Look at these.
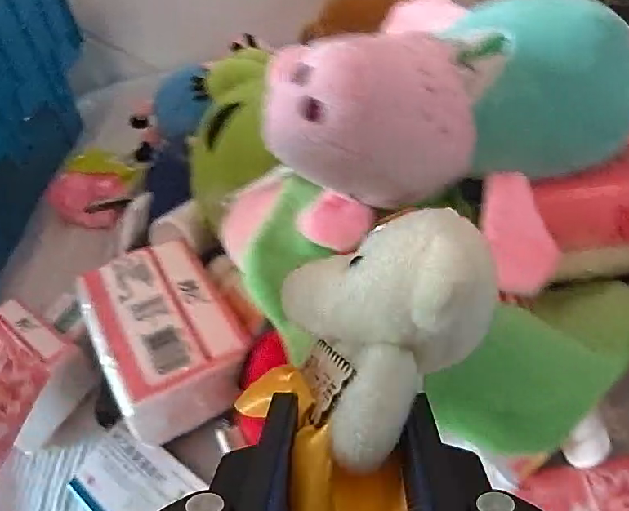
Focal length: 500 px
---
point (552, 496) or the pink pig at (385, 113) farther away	point (552, 496)
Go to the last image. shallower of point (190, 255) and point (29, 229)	point (190, 255)
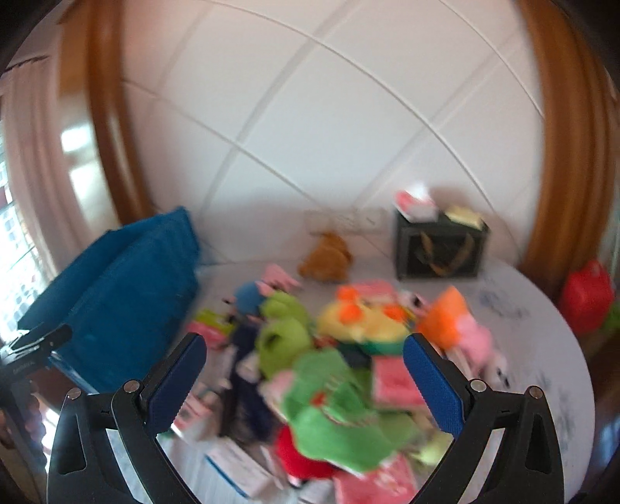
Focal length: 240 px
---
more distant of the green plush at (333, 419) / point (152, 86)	point (152, 86)
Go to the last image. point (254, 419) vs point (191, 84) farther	point (191, 84)
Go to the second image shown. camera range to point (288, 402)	31.0 centimeters
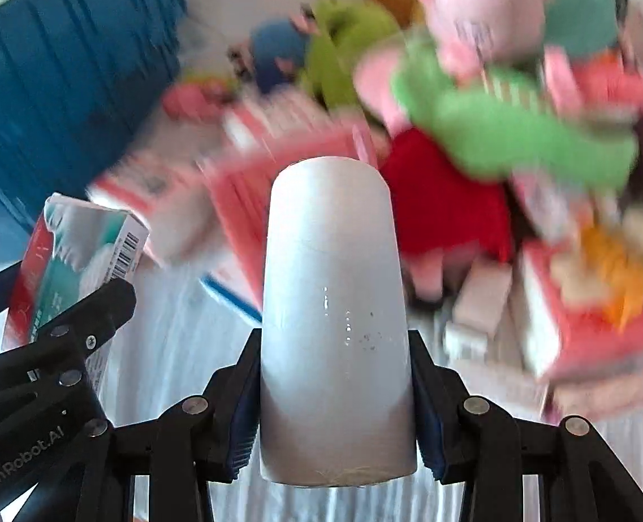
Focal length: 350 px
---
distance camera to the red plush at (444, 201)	20.3 centimeters
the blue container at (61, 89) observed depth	27.0 centimeters
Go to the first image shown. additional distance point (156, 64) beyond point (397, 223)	72.0 centimeters
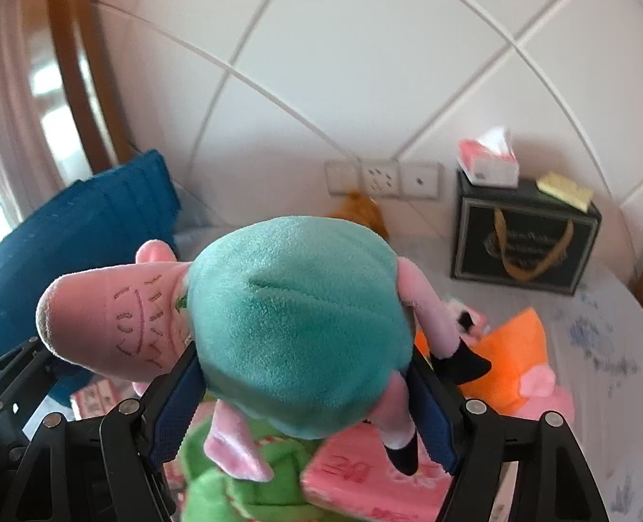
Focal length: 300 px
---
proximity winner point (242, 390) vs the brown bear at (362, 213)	point (242, 390)
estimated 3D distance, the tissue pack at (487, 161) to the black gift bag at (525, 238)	14.3 centimeters
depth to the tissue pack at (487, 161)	40.5 centimeters
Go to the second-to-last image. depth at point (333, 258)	9.7 centimeters
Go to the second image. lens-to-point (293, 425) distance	28.9 centimeters
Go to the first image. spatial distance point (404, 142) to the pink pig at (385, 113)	1.6 centimeters
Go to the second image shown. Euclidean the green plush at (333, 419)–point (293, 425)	6.3 centimeters
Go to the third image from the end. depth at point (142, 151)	71.8 centimeters
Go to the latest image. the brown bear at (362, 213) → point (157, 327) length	52.3 centimeters
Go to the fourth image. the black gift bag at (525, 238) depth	41.3 centimeters
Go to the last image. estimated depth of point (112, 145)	67.9 centimeters
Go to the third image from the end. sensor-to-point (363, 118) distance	58.4 centimeters
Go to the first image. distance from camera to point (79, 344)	36.8 centimeters
